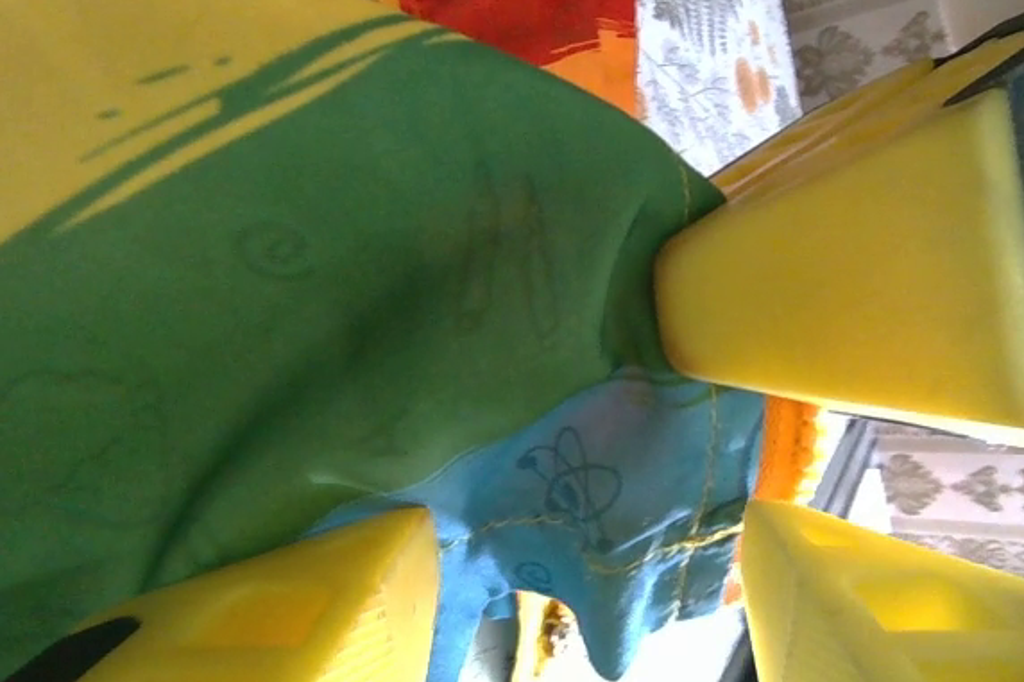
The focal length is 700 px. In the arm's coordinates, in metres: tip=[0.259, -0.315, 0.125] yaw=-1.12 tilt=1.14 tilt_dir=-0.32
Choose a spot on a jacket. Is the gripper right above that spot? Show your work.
Jacket: pixel (358, 317)
Spot straight below the gripper: (592, 539)
Error right in the image ≈ -0.032 m
Error up in the image ≈ 0.026 m
Image right, in the arm's axes = (cos(yaw), sin(yaw)) = (cos(-1.12), sin(-1.12)) = (0.436, -0.900)
Image up, in the arm's axes = (-sin(yaw), cos(yaw)) = (0.900, 0.436)
Move = error right * image right + error up * image up = -0.032 * (0.436, -0.900) + 0.026 * (0.900, 0.436) = (0.009, 0.040) m
New position = tip + move = (0.259, -0.315) + (0.009, 0.040) = (0.268, -0.275) m
Length of the move = sqrt(0.009^2 + 0.040^2) = 0.041 m
Lined up (within 0.02 m)? 0.041 >= 0.02, so no
